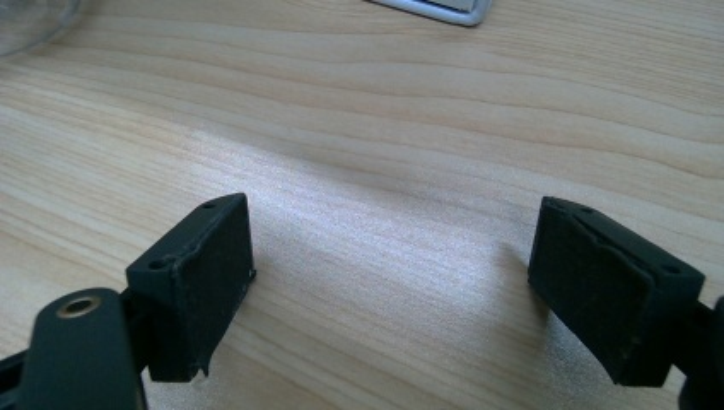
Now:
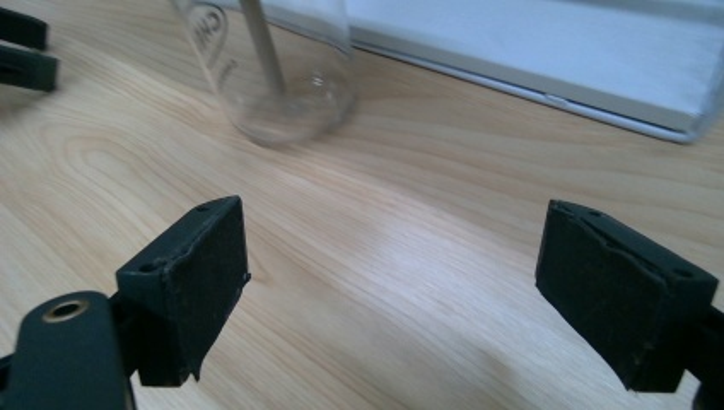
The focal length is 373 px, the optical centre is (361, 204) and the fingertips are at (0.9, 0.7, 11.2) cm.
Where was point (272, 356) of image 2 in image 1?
out of view
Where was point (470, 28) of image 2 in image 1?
out of view
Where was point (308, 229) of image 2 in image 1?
[13, 175]
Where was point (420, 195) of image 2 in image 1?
[170, 113]
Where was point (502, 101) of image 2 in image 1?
out of view
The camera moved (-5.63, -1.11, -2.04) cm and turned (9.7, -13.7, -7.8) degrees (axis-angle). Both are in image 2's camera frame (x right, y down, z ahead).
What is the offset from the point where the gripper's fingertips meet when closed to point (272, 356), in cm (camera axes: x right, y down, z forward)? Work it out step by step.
In image 1: out of view, so can't triangulate
Estimated depth: about 13.0 cm
Right of the camera = (x - centre x) * depth / focal length = (272 - 361) * 13.0 / 373 = -3.1 cm
Down from the camera = (y - centre y) * depth / focal length = (356 - 204) * 13.0 / 373 = 5.3 cm
Offset = (right, down, depth) - fingertips = (-3.1, 5.3, 13.0) - (0.9, 0.7, 11.2) = (-4.0, 4.6, 1.8) cm
Would closing now pinch that exact spot? no
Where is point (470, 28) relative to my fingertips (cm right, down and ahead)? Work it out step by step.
In image 1: out of view, so can't triangulate
Estimated depth: about 21.5 cm
Right of the camera: about 6.3 cm
Down from the camera: about -10.3 cm
Offset = (right, down, depth) - fingertips = (6.3, -10.3, 21.5) - (0.9, 0.7, 11.2) = (5.4, -11.0, 10.3) cm
Would closing now pinch that exact spot? no
